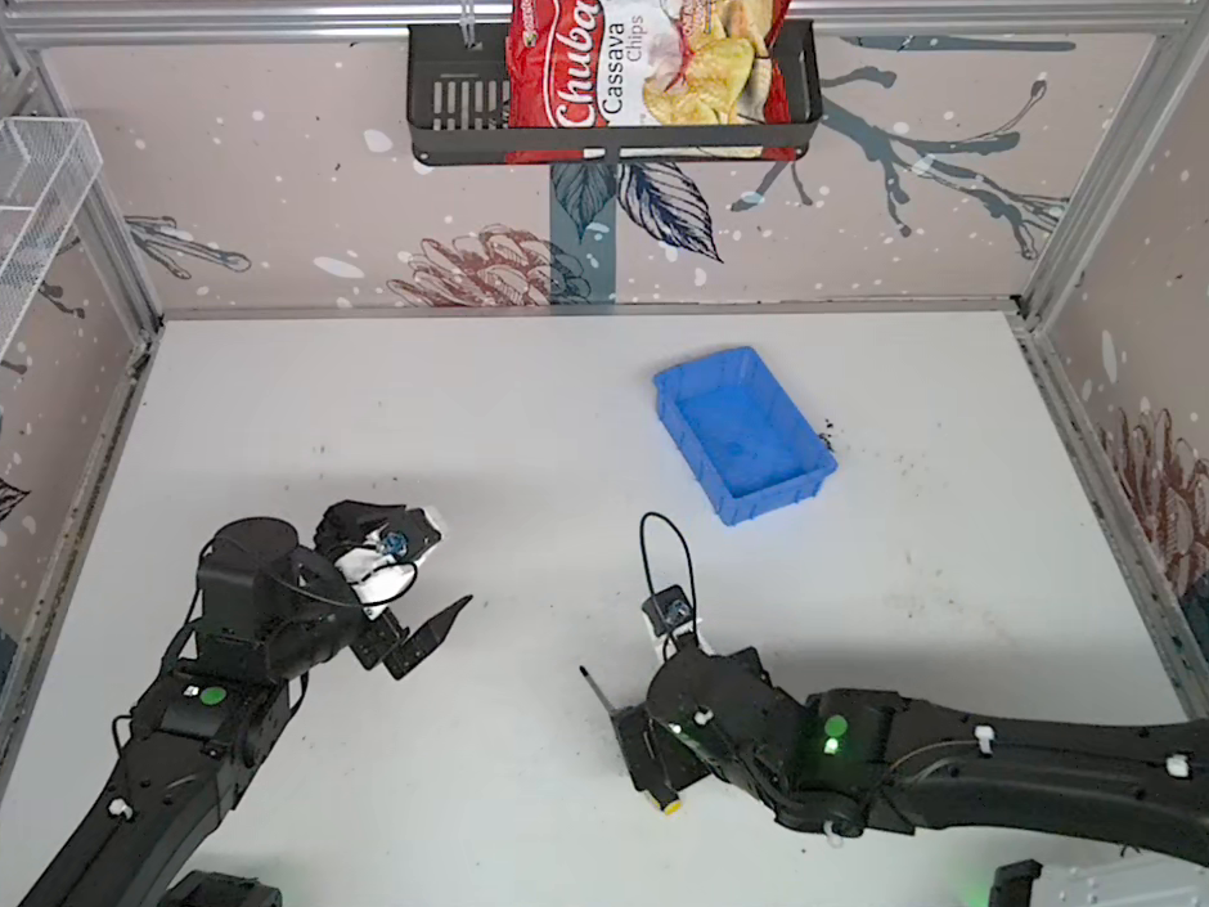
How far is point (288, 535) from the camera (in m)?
0.65
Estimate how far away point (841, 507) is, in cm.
105.1
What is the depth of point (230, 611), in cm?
61.2
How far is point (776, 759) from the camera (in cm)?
61.4
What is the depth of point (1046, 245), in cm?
120.6
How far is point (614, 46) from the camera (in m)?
0.89
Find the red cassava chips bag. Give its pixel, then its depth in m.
(584, 48), 0.892 m
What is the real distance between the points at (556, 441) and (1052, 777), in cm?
65.5
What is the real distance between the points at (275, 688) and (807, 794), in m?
0.35
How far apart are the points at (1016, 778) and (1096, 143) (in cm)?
84.1
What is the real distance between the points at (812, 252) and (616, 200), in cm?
27.5
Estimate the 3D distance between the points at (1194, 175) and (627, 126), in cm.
60.5
